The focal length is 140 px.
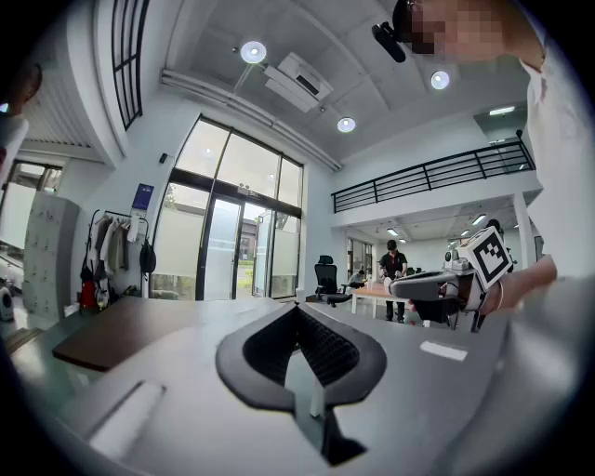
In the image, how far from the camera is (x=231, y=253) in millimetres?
2822

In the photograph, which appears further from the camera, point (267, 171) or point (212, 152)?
point (267, 171)

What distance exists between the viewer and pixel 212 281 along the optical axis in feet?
8.197

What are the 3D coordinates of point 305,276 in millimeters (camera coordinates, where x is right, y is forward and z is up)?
(209, 3739, -1088)

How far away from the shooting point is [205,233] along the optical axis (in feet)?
8.128

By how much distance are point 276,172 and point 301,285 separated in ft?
10.813

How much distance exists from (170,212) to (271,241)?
2.282m

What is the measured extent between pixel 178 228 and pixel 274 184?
2574 mm

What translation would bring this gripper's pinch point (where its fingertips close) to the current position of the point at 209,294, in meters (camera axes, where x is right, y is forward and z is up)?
(-1.766, 2.314, -1.097)

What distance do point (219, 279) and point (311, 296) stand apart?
2475 mm

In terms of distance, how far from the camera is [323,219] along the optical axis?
444.4 centimetres

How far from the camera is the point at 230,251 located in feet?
9.221

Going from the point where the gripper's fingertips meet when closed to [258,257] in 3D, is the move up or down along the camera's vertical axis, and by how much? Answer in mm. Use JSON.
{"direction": "down", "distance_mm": 509}

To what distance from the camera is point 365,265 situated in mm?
6562

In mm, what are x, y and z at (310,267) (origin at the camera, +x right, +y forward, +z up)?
(374, 3901, -865)

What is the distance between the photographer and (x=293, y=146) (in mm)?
3857

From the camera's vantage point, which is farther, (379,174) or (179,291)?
(379,174)

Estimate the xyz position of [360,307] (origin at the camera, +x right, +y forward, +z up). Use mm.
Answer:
(1616, 3237, -1828)

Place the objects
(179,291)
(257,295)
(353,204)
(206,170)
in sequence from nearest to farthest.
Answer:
(179,291) < (206,170) < (257,295) < (353,204)

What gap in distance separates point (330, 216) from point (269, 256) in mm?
2564

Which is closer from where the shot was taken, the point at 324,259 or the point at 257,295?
the point at 324,259

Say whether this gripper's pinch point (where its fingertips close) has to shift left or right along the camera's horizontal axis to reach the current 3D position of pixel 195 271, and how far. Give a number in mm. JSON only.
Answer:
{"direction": "left", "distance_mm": 1962}

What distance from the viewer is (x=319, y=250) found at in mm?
4194

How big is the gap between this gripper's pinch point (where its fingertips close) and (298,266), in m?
3.932

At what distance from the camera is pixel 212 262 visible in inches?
100.11

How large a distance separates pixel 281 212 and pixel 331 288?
7.552 ft

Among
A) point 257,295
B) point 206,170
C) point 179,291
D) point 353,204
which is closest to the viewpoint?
point 179,291
